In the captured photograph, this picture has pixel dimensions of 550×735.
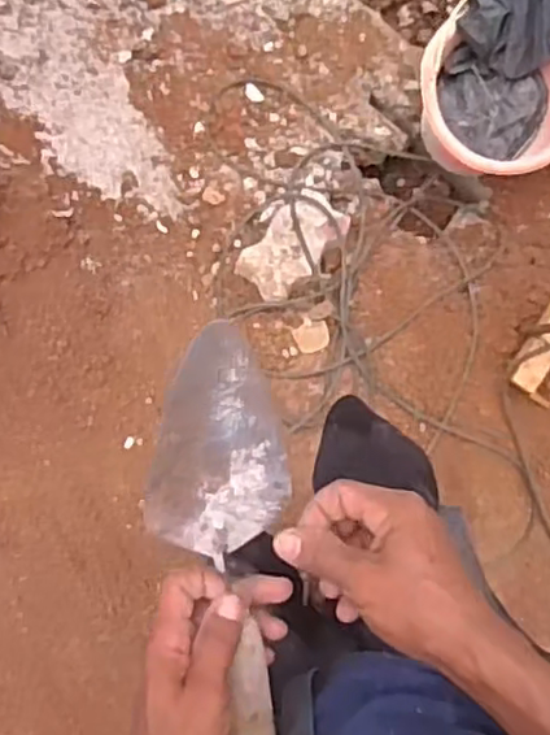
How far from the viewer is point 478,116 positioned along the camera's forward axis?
139.5 cm

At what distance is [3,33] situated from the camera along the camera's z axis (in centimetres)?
126.7

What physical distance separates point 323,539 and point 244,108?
113.5 cm

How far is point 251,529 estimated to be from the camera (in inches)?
20.14

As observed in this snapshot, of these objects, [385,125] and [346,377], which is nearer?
[346,377]

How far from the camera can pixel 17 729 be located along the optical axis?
1.27 meters

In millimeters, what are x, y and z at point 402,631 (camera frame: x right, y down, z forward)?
(65, 134, 434)

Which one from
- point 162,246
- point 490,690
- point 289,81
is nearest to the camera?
point 490,690

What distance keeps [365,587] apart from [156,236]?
991mm

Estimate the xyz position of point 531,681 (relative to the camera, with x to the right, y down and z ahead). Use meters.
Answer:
(0.124, 0.151, 0.413)

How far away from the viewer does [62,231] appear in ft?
4.10

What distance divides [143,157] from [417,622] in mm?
1090

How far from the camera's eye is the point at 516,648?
42.4 cm

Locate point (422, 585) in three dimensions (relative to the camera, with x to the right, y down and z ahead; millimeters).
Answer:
(76, 112, 438)

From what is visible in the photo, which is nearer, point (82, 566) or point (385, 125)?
point (82, 566)

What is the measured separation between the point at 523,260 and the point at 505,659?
105.7cm

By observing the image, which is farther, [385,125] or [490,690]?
[385,125]

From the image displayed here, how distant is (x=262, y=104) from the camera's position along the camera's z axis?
57.86 inches

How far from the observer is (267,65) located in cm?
148.7

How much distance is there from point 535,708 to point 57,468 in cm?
98.1

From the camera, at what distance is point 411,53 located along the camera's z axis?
149.9 cm

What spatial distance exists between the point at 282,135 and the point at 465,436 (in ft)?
2.02

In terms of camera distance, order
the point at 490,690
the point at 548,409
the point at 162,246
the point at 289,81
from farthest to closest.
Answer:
the point at 289,81 → the point at 162,246 → the point at 548,409 → the point at 490,690
